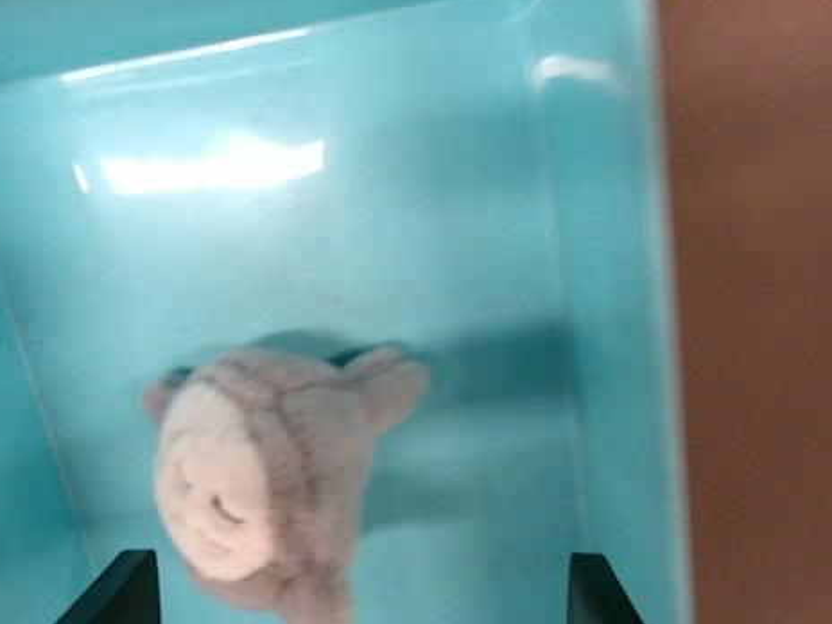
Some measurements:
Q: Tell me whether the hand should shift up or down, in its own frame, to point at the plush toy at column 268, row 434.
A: up
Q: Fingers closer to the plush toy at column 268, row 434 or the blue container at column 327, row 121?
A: plush toy
